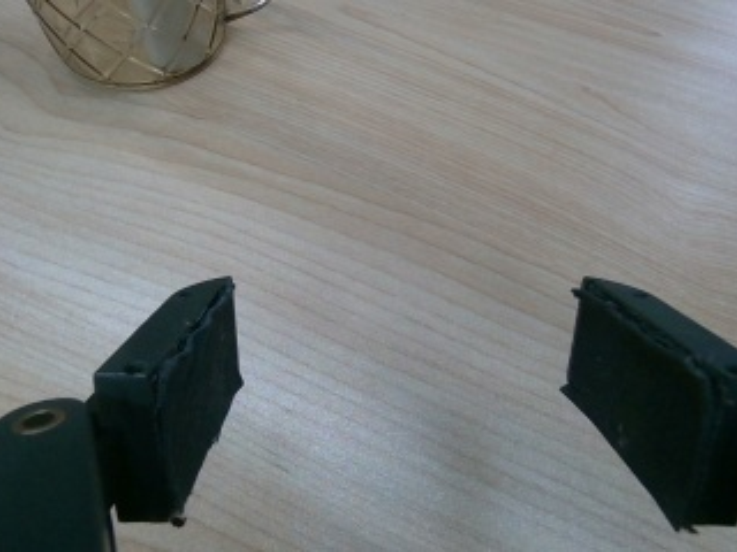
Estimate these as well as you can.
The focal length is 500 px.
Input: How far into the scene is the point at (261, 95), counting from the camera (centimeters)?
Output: roughly 20.2 cm
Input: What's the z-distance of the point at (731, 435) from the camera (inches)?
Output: roughly 2.6 in
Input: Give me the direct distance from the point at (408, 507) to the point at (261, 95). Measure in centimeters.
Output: roughly 16.1 cm
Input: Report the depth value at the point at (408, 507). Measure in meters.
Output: roughly 0.129 m
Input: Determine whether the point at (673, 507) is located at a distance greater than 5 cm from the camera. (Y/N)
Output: Y
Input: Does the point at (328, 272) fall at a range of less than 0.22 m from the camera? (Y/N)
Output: Y
